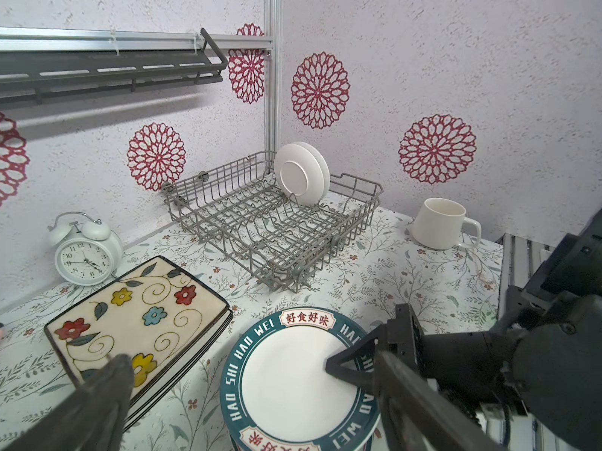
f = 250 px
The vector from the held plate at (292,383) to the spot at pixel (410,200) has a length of twenty-six inches.
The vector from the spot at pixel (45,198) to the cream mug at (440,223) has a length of thirty-four inches.
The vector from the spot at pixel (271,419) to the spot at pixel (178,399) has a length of six inches.
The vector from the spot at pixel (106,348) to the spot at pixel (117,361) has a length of fourteen inches.
